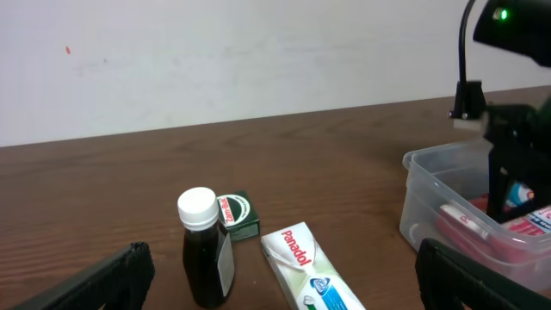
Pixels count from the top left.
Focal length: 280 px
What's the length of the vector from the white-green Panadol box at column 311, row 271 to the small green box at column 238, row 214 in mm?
110 millimetres
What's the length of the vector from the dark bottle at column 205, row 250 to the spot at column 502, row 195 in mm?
278 millimetres
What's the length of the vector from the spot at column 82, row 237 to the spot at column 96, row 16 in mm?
371 millimetres
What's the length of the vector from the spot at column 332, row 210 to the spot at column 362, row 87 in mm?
388 millimetres
